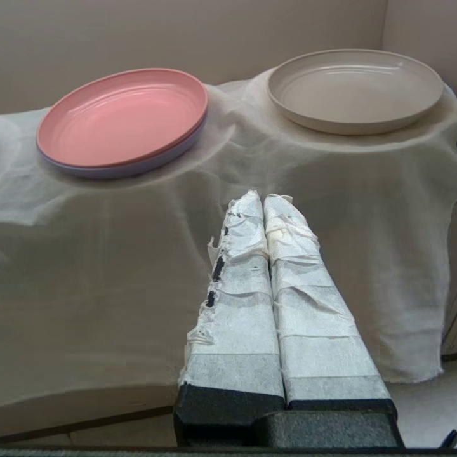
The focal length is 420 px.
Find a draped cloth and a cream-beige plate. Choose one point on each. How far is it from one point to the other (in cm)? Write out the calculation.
Draped cloth: pixel (75, 267), depth ~ 41.5 cm
Cream-beige plate: pixel (354, 89), depth ~ 50.5 cm
Difference in the image plane ~ 37.3 cm
Depth difference = 50.5 - 41.5 = 9.0 cm
Total distance = sqrt(difference in the image plane**2 + depth difference**2) = sqrt(37.3**2 + 9.0**2) = 38.4 cm
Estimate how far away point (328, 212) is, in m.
0.432
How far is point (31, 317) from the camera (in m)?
0.418
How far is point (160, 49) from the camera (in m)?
0.647
